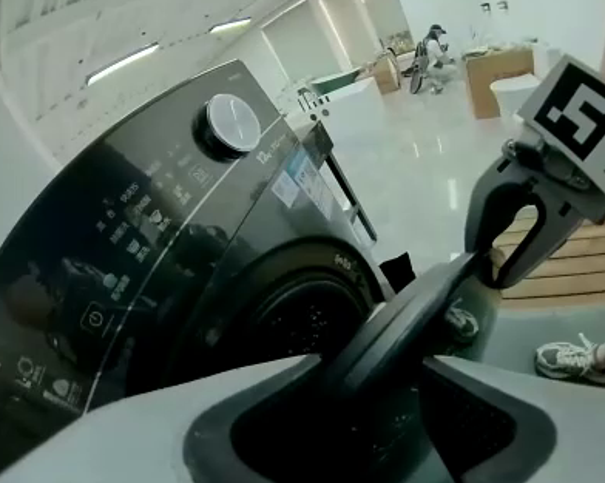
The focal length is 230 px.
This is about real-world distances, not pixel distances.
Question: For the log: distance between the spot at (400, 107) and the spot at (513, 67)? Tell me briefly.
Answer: About 1.81 m, straight-line.

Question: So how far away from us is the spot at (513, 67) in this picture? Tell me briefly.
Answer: Roughly 1.25 m from the viewpoint.

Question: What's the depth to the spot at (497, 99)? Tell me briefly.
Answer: Close to 1.38 m.

